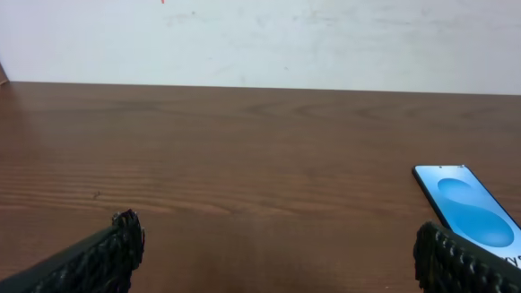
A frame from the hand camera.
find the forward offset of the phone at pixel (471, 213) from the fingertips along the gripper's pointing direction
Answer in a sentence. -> The approach-axis offset between the TCP and the phone at pixel (471, 213) is 17.9cm.
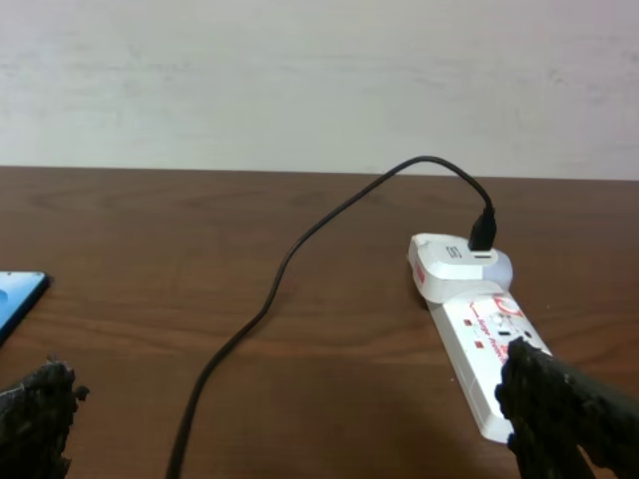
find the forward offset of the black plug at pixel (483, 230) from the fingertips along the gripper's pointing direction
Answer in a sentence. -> The approach-axis offset between the TCP and the black plug at pixel (483, 230) is 23.1cm.
